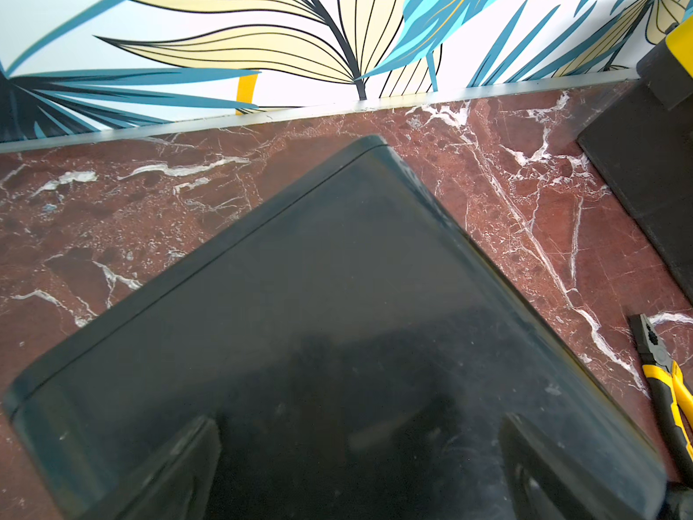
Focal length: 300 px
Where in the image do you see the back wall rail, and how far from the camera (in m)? [256, 116], 0.36 meters
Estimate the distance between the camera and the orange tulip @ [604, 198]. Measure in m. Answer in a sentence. I can't tell, because I don't see any orange tulip.
